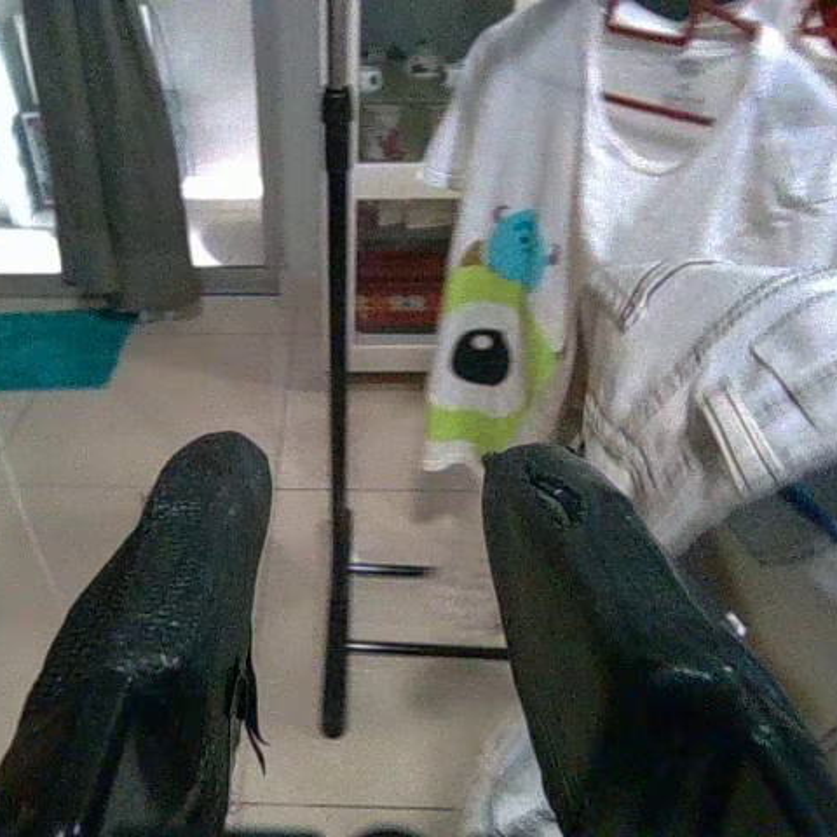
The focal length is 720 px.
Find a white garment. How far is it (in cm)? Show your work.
Location: (593, 187)
Edges: (455, 234), (833, 236)
Apparent size = sqrt((833 - 455)^2 + (236 - 234)^2) = 378 px
True size: about 34.3 cm
Distance from the camera = focal length * true size / apparent size = 720 * 34.3 / 378 = 65.3 cm
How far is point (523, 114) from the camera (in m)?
0.672
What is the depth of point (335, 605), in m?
1.009
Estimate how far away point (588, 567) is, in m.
0.068
